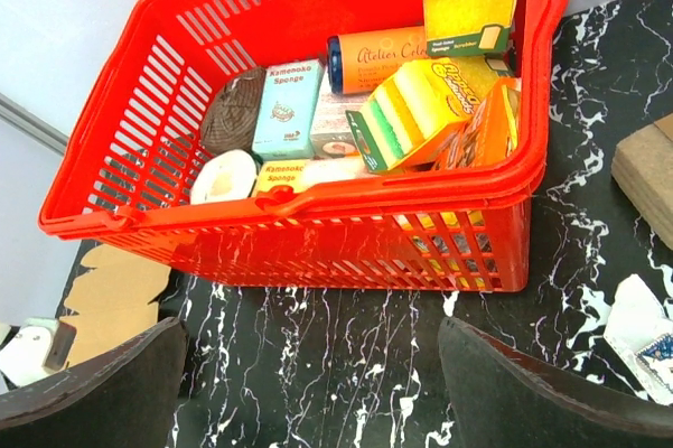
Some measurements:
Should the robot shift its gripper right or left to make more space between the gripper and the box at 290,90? right
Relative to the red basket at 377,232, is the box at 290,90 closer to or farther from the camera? farther
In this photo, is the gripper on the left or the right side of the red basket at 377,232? left
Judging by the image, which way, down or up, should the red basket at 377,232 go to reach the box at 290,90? up
